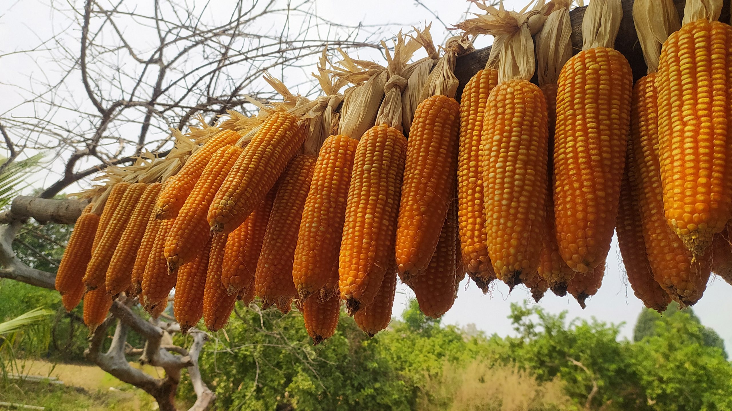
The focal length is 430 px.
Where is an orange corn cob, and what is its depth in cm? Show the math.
Position in the image: (652, 210)
Edge pixels: (637, 82), (683, 304)
Span in the image = √((683 - 637)² + (304 - 82)²) = 227 px
Physical span ≈ 16.3 cm
Depth = focal length · physical span / span in the image = 430 · 16.3 / 227 = 30.9 cm
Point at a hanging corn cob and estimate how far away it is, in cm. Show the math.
Position in the image: (375, 193)
Edge pixels: (351, 314), (400, 35)
Span in the image = √((400 - 351)² + (314 - 35)²) = 283 px
Physical span ≈ 26.5 cm
Depth = focal length · physical span / span in the image = 430 · 26.5 / 283 = 40.3 cm
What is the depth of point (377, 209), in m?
0.393
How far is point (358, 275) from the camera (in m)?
0.366
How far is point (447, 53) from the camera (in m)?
0.477
